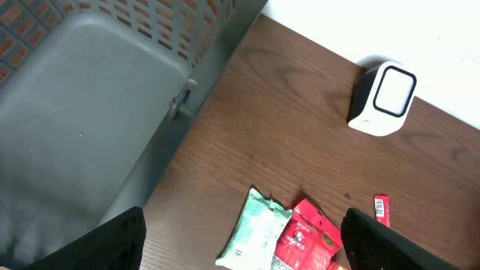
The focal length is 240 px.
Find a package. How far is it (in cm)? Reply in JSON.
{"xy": [247, 254], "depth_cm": 38.0}
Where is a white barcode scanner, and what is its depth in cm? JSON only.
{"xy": [384, 94], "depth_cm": 44.4}
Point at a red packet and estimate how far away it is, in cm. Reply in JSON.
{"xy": [382, 201], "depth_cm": 48.4}
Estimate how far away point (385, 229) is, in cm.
7.4
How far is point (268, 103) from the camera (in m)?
0.47
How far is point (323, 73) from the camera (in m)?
0.51
